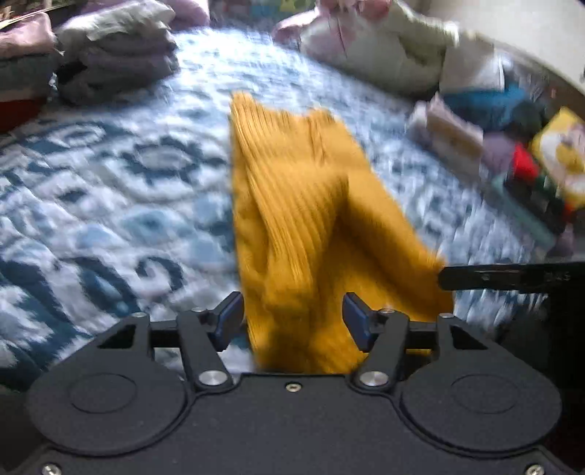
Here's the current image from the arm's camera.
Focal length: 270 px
Weighing the mustard ribbed knit garment at [292, 205] against the spot at pixel [334, 411] for camera distance, the nearer is the spot at pixel [334, 411].
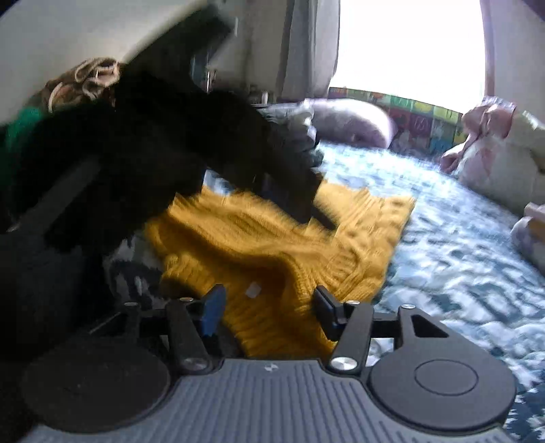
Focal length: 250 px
Weighing the black fuzzy sleeve at [153, 153] against the spot at pixel [110, 271] for camera distance, the nearer is the black fuzzy sleeve at [153, 153].
